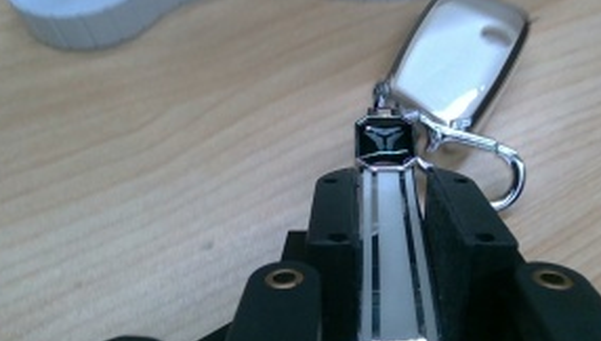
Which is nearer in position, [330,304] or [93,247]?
[330,304]

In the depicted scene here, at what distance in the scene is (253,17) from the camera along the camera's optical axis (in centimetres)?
19.4

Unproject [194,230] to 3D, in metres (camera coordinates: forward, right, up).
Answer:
(0.145, -0.032, -0.019)

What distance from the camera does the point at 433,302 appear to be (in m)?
0.082

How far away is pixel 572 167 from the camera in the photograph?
149 millimetres

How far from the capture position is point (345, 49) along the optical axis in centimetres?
18.2

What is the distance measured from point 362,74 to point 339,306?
0.116 meters

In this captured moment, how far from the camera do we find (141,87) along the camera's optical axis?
0.579 ft

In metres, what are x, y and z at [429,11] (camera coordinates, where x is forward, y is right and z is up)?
(0.164, 0.048, 0.058)

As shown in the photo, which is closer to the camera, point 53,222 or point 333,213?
point 333,213

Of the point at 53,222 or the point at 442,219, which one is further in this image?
the point at 53,222

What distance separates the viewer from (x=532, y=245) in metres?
0.135

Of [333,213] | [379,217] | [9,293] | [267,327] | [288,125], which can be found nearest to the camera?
[267,327]

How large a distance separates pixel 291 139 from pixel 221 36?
59 mm

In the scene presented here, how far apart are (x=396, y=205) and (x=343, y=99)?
0.064 m

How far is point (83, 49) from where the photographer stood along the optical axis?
188 mm

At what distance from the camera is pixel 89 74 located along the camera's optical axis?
0.181 metres

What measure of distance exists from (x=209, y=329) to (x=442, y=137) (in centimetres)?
9.0

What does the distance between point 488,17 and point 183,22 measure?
12.0cm

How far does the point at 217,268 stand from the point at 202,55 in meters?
0.088

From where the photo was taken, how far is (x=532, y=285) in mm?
65

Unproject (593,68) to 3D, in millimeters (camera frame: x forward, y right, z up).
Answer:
(171, 117, 41)

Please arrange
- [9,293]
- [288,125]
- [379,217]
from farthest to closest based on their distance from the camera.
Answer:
[288,125], [9,293], [379,217]
